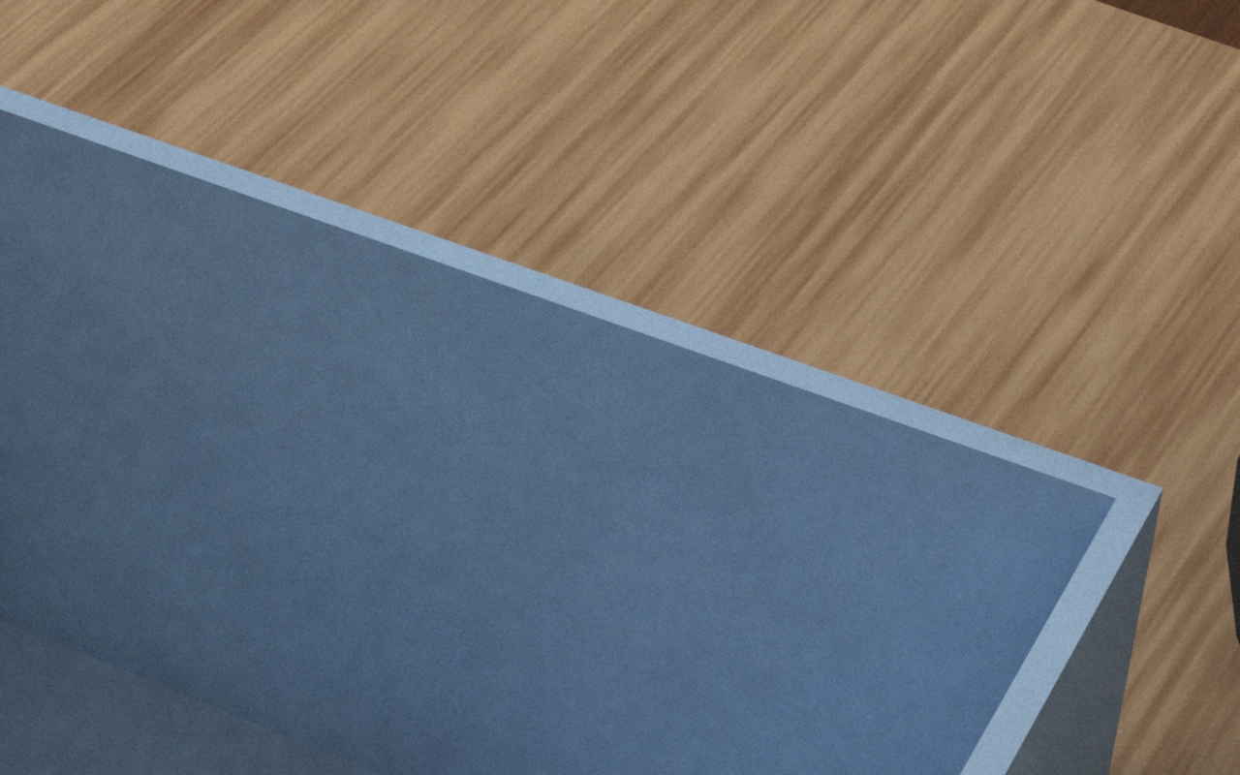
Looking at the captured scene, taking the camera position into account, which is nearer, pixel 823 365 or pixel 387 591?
pixel 387 591

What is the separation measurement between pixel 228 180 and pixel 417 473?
0.177 feet

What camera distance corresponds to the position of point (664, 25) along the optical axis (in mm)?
721

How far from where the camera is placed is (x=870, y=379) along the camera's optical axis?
63.7cm

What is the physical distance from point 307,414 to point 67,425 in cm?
5.1

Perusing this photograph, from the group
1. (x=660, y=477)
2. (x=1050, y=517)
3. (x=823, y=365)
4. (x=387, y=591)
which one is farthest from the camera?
(x=823, y=365)

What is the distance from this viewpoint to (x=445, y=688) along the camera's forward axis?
0.533 metres

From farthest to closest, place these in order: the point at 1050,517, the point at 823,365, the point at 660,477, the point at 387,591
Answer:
the point at 823,365, the point at 387,591, the point at 660,477, the point at 1050,517

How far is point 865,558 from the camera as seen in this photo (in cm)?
46.9

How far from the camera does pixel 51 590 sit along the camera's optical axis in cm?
56.7

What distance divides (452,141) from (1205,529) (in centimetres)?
18.1

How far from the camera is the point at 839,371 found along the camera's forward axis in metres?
0.638

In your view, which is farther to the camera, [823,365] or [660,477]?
[823,365]

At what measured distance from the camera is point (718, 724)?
507mm

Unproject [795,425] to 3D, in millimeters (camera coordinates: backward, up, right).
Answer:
(-460, -5, 24)

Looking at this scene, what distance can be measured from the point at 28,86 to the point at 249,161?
0.054 m

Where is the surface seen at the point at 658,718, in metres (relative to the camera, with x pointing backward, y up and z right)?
(-0.512, -0.051, 0.006)

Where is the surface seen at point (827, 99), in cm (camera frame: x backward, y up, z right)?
(-70.3, 6.1, 4.4)

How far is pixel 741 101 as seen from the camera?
70.2cm

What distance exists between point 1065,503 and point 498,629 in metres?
0.109

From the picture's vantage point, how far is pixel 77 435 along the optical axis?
0.537 metres

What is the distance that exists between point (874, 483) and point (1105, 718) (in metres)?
0.046

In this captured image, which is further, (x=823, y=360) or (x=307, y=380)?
(x=823, y=360)
